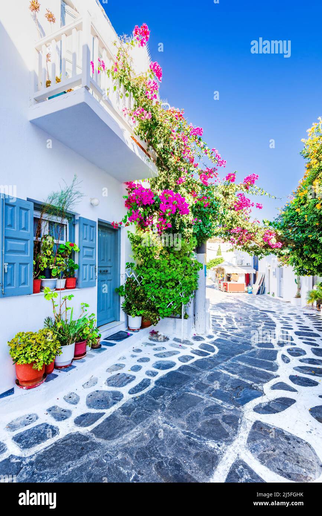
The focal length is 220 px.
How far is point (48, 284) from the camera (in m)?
3.697
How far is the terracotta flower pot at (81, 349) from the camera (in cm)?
388.5
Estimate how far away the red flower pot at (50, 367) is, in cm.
332.8
